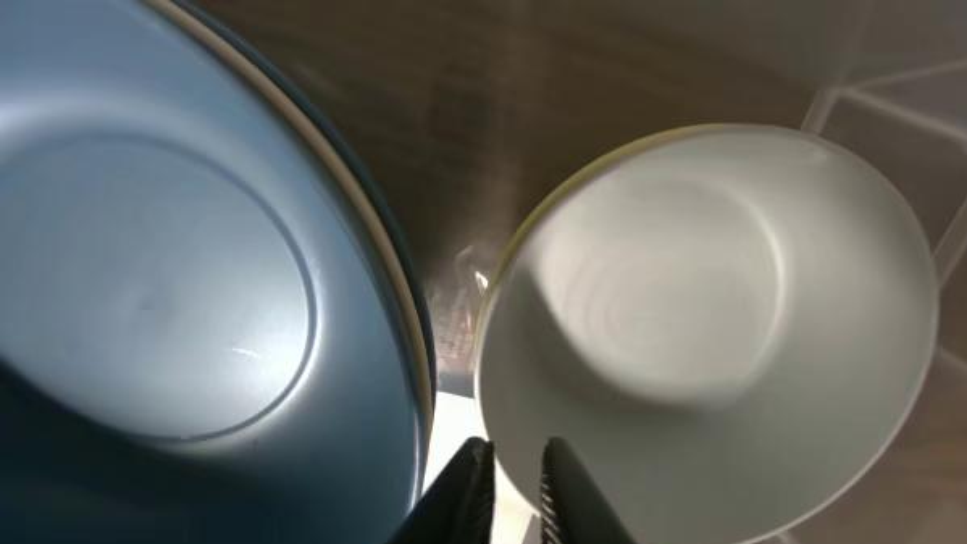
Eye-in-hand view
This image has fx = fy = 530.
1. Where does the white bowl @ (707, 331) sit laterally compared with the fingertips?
right: 0.067 metres
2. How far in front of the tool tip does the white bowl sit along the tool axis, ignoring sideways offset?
about 0.087 metres
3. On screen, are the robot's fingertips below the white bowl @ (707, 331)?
yes
